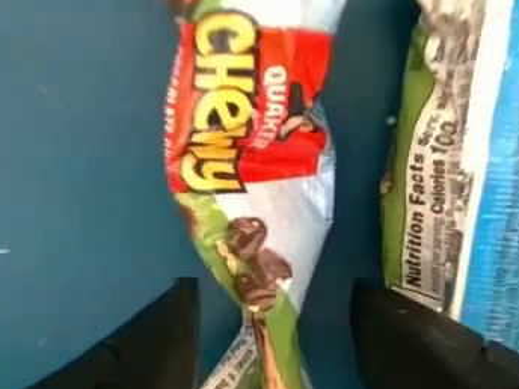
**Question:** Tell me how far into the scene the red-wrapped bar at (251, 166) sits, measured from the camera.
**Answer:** I'd say 0.086 m.

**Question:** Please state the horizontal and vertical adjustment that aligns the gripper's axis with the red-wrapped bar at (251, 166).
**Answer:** Translate 0.007 m left and 0.033 m up.

